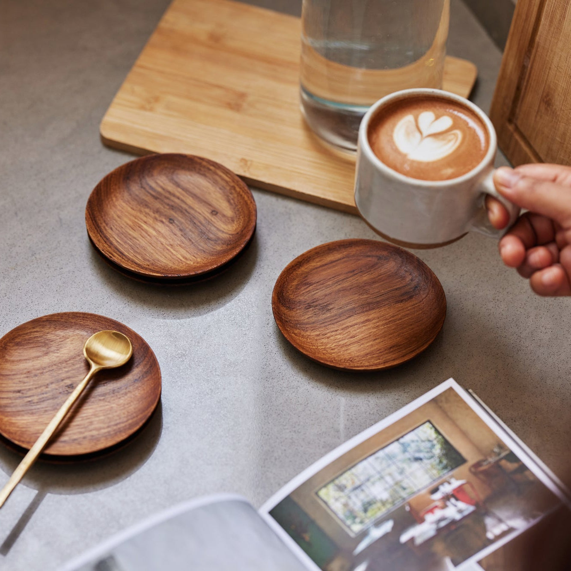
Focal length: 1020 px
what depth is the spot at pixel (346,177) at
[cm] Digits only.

72.4

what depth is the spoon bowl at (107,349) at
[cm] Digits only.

60.3

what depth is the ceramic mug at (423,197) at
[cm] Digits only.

53.7

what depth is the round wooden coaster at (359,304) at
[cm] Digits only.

63.9

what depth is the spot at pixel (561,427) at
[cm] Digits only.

60.7

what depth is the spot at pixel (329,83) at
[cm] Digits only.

70.0

